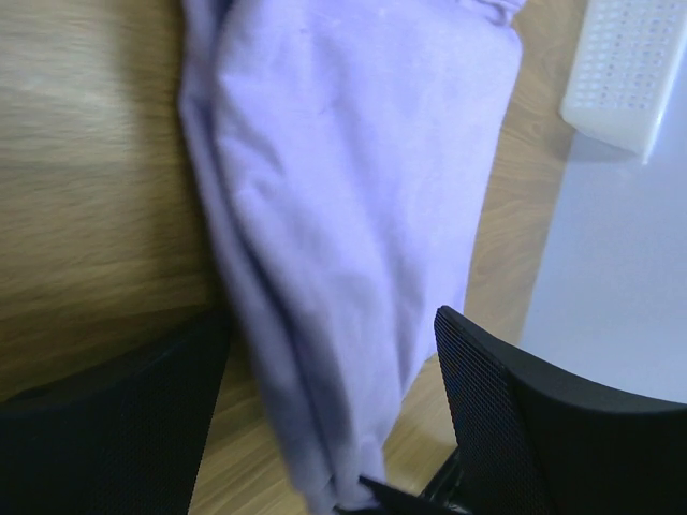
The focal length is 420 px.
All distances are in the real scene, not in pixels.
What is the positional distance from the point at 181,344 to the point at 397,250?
11.9 centimetres

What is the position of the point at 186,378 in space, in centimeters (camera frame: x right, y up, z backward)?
(-4.2, -3.0, -10.9)

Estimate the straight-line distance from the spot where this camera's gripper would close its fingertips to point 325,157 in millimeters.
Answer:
55

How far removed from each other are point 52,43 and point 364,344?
5.67 inches

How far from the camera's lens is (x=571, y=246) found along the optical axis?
696 millimetres

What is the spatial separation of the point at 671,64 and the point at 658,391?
496 mm

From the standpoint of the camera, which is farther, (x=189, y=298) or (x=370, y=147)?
(x=370, y=147)

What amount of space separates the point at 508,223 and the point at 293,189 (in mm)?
377

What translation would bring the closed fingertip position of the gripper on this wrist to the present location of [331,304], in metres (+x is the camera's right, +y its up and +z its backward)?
(0.000, 0.001, -0.009)

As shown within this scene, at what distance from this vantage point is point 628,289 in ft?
2.180

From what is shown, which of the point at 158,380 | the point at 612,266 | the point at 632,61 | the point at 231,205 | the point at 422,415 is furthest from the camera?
the point at 612,266

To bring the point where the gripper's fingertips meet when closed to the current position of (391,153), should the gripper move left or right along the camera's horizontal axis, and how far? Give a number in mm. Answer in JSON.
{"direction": "right", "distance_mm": 25}

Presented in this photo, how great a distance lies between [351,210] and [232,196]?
0.056 m

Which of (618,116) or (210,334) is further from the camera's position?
(618,116)

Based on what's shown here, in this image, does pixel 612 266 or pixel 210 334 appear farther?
pixel 612 266

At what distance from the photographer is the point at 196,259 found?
0.453ft

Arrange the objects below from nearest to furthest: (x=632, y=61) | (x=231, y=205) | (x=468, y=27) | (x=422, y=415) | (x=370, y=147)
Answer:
(x=231, y=205)
(x=370, y=147)
(x=468, y=27)
(x=422, y=415)
(x=632, y=61)

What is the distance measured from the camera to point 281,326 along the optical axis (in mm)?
144

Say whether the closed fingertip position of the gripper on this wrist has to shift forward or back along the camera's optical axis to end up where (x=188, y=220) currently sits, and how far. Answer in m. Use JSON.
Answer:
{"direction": "back", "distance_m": 0.018}

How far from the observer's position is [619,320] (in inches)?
26.59

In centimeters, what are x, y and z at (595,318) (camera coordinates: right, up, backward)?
(41.3, -9.1, -69.3)

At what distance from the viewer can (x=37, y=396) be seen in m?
0.072

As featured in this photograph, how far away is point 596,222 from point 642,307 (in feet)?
0.495

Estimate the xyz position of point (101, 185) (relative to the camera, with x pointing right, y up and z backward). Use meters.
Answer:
(-0.063, 0.020, -0.107)

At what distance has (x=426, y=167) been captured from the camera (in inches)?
8.33

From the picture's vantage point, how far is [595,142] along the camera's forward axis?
65.6 cm

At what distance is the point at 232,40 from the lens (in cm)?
11.2
